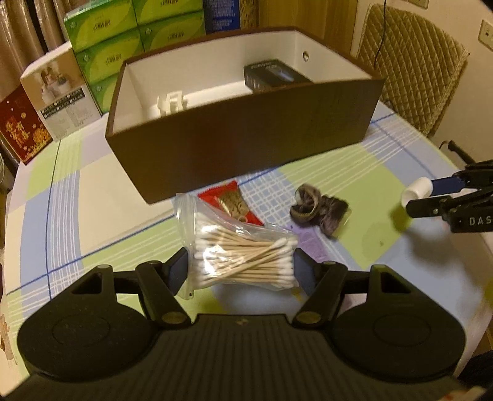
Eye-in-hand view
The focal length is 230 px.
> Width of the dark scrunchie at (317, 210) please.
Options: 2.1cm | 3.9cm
3.9cm
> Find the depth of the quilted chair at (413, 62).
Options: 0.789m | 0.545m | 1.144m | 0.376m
0.545m
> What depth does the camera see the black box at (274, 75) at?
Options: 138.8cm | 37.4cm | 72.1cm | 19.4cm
37.4cm
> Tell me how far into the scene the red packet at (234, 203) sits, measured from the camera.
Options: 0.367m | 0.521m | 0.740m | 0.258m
0.258m
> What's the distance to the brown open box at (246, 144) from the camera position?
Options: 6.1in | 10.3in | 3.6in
10.3in
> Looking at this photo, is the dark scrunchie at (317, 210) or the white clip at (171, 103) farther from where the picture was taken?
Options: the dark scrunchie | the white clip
the white clip
